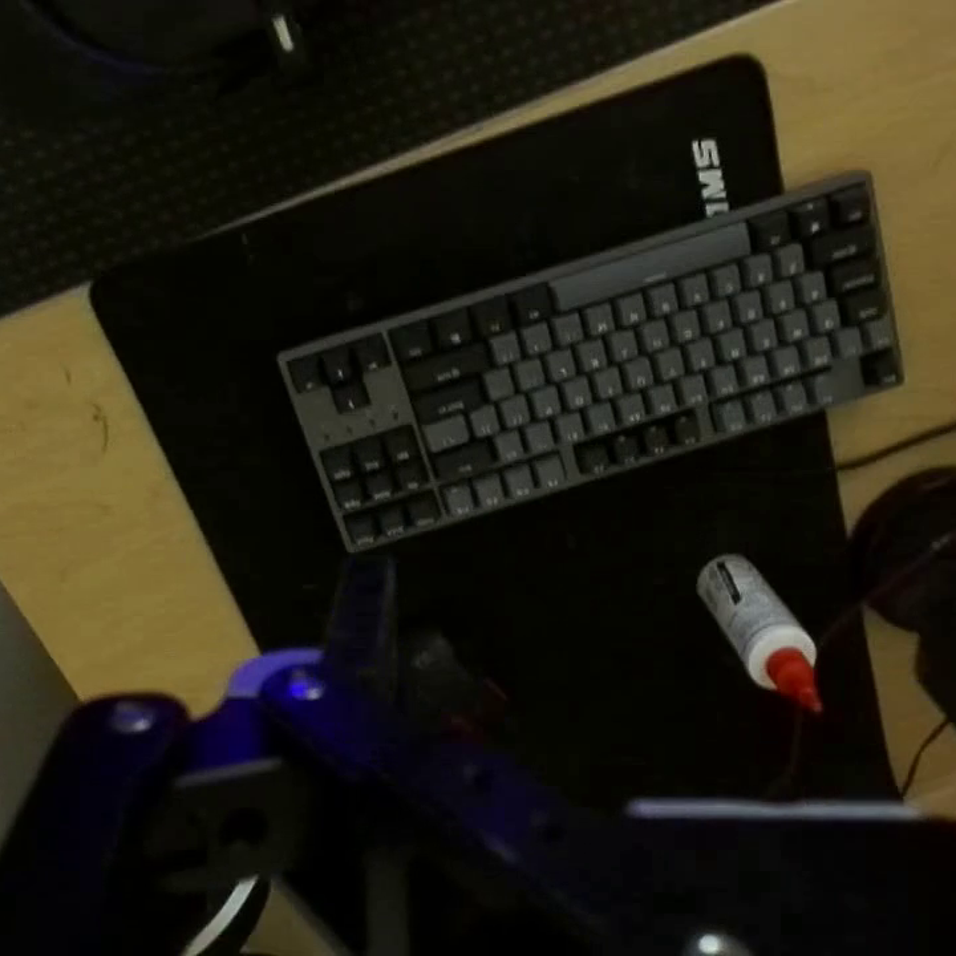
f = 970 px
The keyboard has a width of 129 millimeters.
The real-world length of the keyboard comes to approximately 360 millimeters.
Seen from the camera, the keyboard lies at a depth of 581 millimeters.
